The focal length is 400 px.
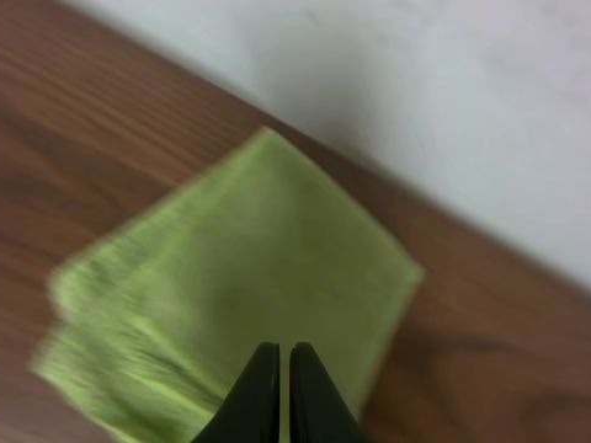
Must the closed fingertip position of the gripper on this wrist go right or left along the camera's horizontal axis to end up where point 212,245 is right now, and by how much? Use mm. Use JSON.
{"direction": "left", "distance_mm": 42}

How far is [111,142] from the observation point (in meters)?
0.23

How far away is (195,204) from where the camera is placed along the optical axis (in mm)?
229

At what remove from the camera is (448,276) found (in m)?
0.27

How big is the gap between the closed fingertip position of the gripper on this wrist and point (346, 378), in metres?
0.14

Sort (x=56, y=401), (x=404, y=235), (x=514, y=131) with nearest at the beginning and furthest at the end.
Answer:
(x=56, y=401), (x=514, y=131), (x=404, y=235)

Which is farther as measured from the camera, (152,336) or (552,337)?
(552,337)

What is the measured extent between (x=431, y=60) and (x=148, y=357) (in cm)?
21.7

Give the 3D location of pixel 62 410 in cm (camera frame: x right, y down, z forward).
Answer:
(-11.0, 8.9, 18.3)

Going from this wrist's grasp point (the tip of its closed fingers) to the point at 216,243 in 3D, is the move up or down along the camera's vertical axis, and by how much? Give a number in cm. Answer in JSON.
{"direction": "up", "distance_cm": 2.2}

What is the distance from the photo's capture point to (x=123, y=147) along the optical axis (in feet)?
0.77

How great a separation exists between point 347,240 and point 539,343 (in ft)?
0.53

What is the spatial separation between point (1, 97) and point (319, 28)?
0.19 metres

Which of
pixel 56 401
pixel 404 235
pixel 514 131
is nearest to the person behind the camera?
pixel 56 401

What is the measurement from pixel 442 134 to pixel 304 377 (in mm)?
225

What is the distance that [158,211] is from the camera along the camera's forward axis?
227 millimetres

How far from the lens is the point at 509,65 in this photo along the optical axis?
0.692 ft

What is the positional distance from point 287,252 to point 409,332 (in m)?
0.09

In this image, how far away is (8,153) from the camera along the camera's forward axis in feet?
0.69

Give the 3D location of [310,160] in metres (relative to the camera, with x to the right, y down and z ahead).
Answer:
(0.010, -0.040, 0.264)

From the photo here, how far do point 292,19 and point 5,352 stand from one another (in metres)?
0.23

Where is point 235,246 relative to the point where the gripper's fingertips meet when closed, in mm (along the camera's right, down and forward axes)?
(-30, -20, 129)

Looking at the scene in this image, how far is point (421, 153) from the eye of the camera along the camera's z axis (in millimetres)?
277

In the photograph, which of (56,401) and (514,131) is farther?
(514,131)

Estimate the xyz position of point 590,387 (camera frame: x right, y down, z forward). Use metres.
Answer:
(0.203, 0.114, 0.280)

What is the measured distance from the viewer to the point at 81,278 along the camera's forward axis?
200 mm
